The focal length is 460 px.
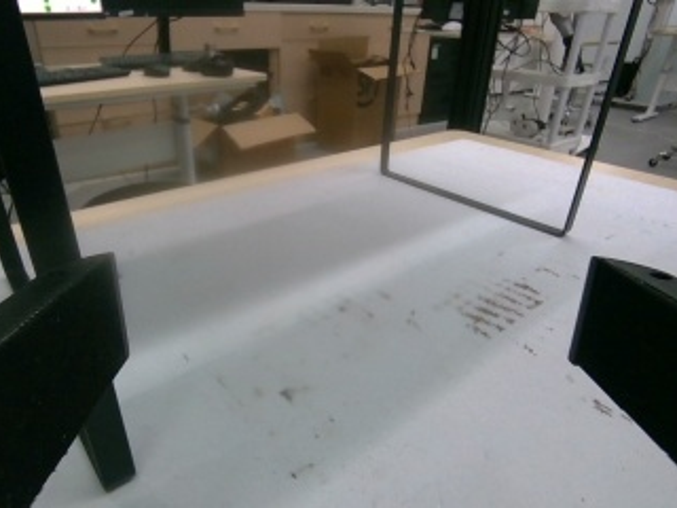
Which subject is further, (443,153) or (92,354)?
(443,153)

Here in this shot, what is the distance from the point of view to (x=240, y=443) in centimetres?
18.8

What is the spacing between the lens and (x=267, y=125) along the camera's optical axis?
232.7 centimetres

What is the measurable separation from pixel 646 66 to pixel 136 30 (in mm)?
4609

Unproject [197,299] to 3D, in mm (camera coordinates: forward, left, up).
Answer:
(276, 87, -28)

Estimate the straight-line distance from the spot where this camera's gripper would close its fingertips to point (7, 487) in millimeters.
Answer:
77

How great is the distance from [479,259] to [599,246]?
10.7 cm

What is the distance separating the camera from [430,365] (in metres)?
0.240

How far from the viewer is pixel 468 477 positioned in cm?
18.4

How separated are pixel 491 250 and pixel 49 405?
336mm

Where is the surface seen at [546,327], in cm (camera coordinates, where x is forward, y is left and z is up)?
(27.5, -12.0, -4.2)

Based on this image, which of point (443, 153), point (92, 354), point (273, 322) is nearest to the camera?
point (92, 354)

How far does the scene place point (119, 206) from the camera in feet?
1.285

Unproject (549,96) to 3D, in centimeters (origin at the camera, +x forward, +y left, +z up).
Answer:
(289.3, -127.1, 96.0)

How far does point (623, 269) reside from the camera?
0.286 feet

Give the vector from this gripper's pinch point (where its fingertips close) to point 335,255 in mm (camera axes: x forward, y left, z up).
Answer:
(222, 3, 7)

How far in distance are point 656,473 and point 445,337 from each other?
104 mm

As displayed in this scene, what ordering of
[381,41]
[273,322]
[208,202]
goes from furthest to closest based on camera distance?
1. [381,41]
2. [208,202]
3. [273,322]

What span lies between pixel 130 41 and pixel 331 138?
4.173ft

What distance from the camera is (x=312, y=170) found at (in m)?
0.504

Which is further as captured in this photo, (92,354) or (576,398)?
(576,398)

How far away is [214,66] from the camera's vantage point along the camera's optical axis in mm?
1382

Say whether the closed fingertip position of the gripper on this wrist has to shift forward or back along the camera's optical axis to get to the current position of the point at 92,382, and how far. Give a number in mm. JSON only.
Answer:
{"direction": "back", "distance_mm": 44}

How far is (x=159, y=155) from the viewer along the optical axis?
1.743 metres

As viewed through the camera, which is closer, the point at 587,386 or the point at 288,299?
the point at 587,386

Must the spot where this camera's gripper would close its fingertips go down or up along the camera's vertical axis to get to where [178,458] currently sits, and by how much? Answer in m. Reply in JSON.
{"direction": "down", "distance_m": 0.075}

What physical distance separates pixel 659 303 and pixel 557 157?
0.586m
